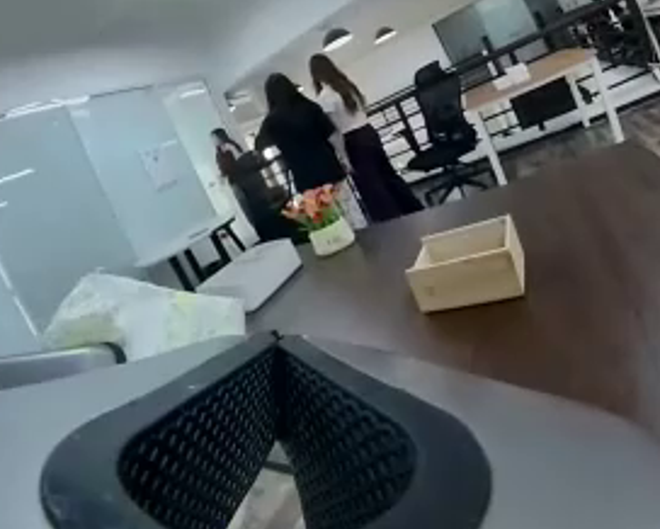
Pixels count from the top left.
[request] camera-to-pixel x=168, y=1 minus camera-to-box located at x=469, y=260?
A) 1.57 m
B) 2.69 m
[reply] B) 2.69 m
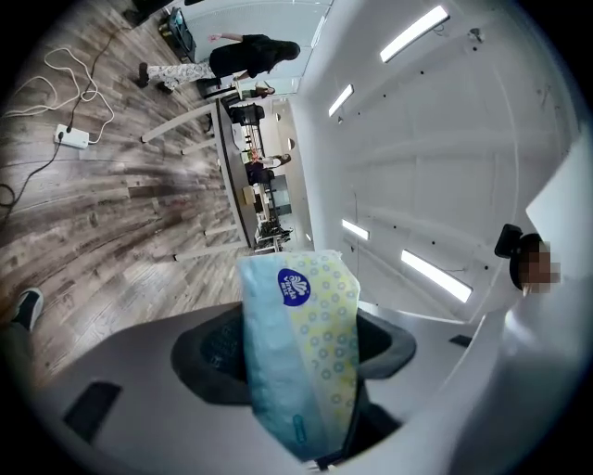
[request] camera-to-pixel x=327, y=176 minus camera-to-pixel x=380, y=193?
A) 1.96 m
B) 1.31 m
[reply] B) 1.31 m
